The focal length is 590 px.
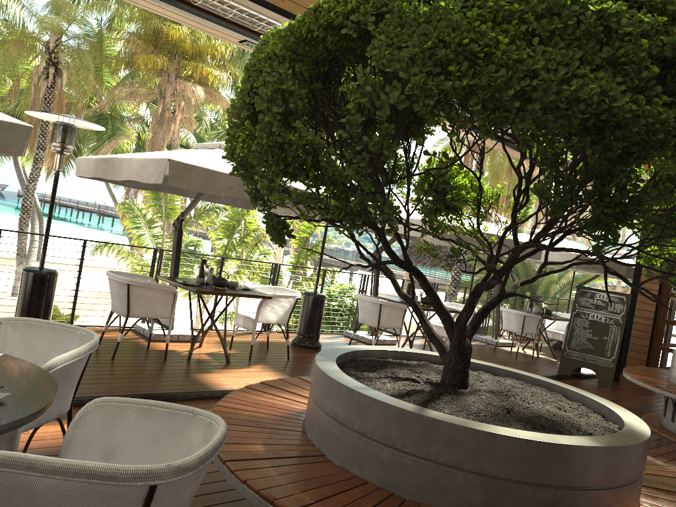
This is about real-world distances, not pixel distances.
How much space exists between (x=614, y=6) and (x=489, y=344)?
9.98 meters

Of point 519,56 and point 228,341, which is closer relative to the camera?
point 519,56

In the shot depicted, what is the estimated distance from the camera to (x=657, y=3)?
1775mm

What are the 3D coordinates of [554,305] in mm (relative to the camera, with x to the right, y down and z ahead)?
(6135, 1801, 16558)

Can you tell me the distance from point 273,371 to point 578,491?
4177 millimetres

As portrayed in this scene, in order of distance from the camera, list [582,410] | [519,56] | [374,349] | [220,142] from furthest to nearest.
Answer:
[220,142], [374,349], [582,410], [519,56]

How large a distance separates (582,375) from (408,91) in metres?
8.51

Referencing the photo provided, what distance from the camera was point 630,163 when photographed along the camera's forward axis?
5.17 feet

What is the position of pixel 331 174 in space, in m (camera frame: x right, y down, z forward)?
(-0.02, -0.22, 1.91)

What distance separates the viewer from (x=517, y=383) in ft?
11.0

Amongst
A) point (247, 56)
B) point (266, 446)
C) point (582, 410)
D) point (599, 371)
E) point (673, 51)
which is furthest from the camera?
point (247, 56)

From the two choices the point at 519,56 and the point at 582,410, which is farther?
the point at 582,410

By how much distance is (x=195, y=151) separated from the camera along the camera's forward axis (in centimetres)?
574

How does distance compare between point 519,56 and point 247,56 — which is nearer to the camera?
point 519,56

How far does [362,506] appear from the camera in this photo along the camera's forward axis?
6.91 feet

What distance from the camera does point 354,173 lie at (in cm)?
187

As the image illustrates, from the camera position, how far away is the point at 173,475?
1.58 metres

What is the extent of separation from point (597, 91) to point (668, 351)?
9629 mm

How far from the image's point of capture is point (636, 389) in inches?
345

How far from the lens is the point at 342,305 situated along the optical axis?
15.1m

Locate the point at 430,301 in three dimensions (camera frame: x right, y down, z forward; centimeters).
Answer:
(46, 30, 293)

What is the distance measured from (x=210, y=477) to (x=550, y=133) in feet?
8.91

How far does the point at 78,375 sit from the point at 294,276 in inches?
524
